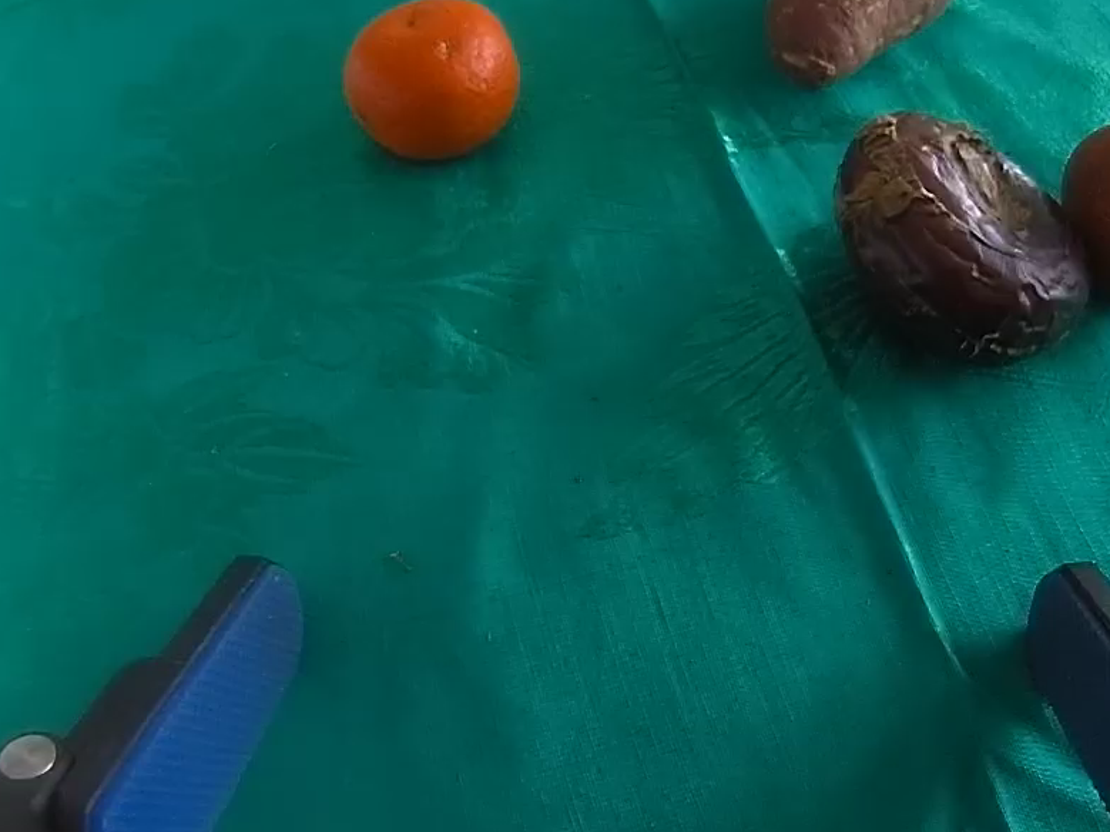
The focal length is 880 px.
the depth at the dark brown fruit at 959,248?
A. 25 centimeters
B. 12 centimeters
B. 12 centimeters
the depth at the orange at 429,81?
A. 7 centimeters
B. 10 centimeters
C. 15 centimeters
C. 15 centimeters
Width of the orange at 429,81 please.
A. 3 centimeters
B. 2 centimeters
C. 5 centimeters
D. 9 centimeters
A. 3 centimeters
